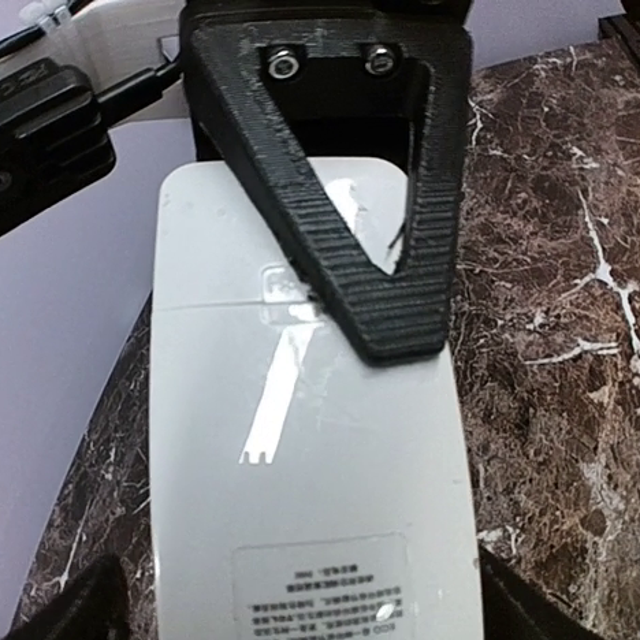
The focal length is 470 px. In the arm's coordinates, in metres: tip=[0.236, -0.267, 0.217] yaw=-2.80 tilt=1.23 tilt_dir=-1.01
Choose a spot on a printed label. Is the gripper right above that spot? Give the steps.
Printed label: at (319, 598)
Where the gripper would land: (293, 578)
Gap right in the image ≈ 0.019 m
Gap up in the image ≈ -0.010 m
Image right, in the arm's axes = (cos(yaw), sin(yaw)) = (cos(-2.80), sin(-2.80)) = (-0.942, -0.335)
Image up, in the arm's axes = (-sin(yaw), cos(yaw)) = (0.335, -0.942)
Move = gap right * image right + gap up * image up = 0.019 * (-0.942, -0.335) + (-0.010) * (0.335, -0.942) = (-0.021, 0.003) m
Target = tip + move = (0.236, -0.267) + (-0.021, 0.003) = (0.215, -0.264) m
Distance to move = sqrt((-0.021)^2 + 0.003^2) = 0.021 m
Lined up (within 0.02 m)? 0.021 >= 0.02, so no
